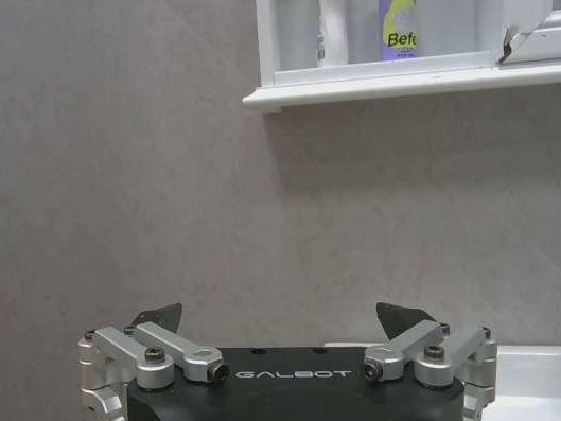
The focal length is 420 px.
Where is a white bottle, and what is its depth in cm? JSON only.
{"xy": [333, 37], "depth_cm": 53.5}
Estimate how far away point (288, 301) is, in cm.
68.4
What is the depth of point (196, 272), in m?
0.708
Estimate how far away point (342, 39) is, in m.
0.536
